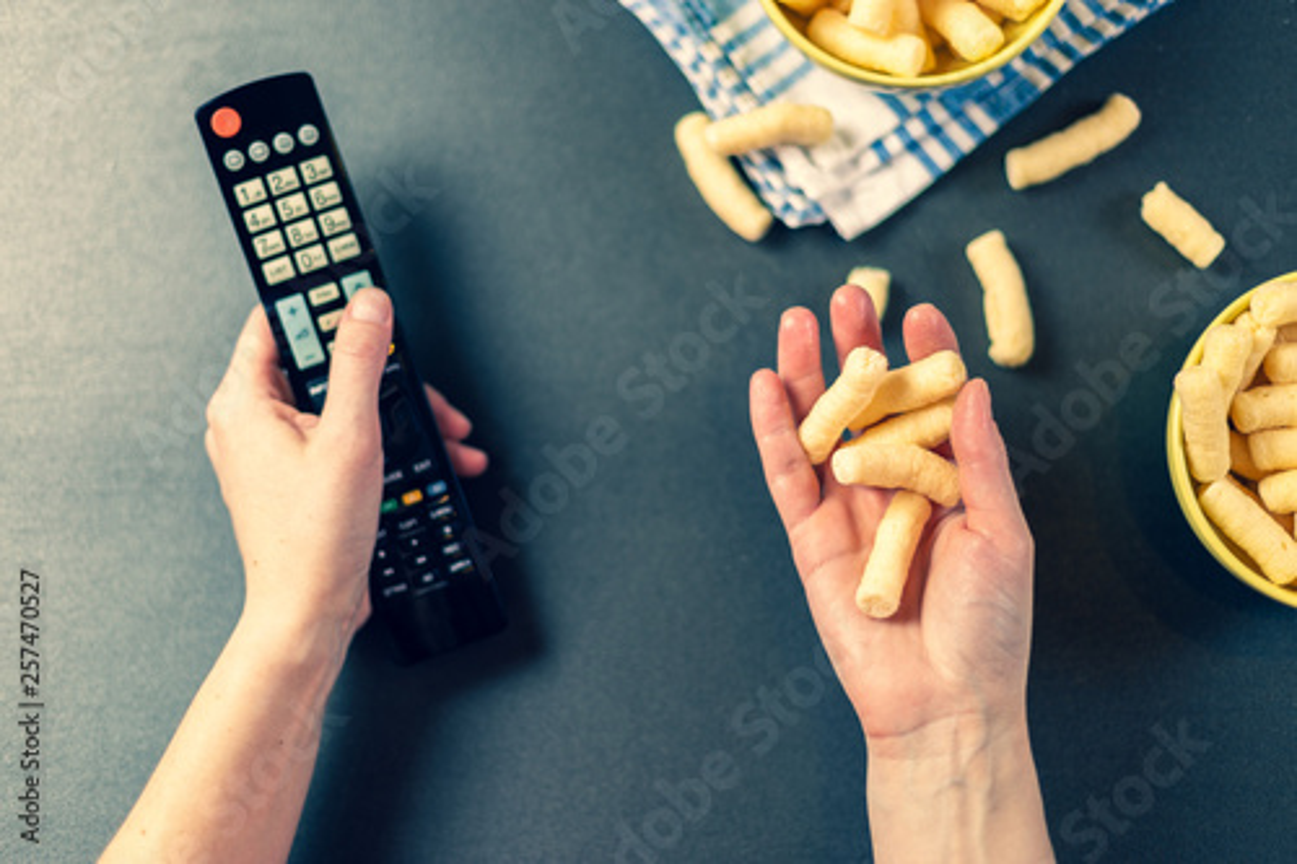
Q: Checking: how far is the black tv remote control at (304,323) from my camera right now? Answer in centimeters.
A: 61.4
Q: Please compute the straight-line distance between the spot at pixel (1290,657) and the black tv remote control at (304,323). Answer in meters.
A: 0.393
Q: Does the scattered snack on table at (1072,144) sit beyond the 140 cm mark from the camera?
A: no
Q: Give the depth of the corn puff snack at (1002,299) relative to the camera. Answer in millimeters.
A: 623
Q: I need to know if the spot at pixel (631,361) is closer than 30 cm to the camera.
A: no
